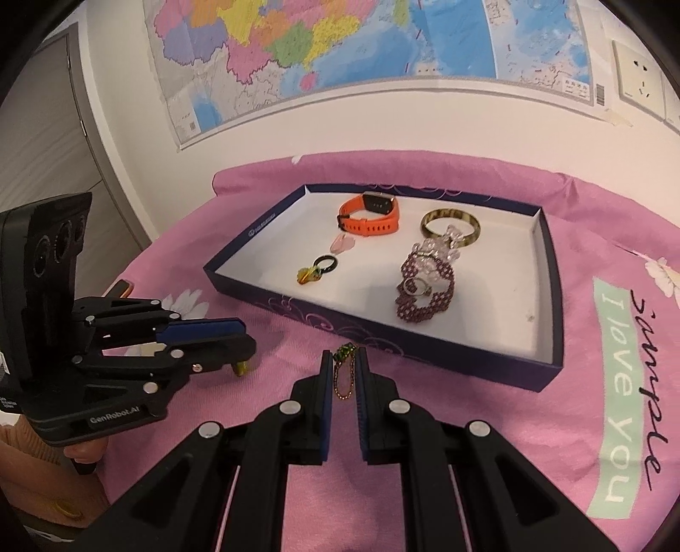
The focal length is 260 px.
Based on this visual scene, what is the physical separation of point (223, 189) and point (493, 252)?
573 mm

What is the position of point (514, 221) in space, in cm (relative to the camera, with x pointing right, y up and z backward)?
(18.1, 7.6, -22.2)

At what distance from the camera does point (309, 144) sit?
0.403m

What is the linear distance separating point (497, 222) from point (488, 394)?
0.616 feet

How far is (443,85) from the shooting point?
23.4cm

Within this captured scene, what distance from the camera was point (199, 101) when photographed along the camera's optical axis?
41.9 centimetres

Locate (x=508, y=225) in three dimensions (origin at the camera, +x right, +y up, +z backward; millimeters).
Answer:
(175, 72, -227)

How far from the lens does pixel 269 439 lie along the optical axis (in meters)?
0.064

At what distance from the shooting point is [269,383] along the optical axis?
16.7 cm

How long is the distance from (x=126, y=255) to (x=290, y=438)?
152.1 cm

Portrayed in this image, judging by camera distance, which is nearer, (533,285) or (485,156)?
(533,285)

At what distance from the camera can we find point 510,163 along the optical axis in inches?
10.10

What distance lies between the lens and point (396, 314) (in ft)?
0.608

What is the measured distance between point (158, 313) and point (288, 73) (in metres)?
0.414

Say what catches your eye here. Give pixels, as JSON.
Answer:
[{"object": "thin chain charm", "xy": [344, 374]}, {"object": "tray", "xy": [548, 361]}]

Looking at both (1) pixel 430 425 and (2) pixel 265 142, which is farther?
(2) pixel 265 142

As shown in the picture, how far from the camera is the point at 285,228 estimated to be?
31.0 centimetres

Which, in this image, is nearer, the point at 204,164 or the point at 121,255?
the point at 204,164
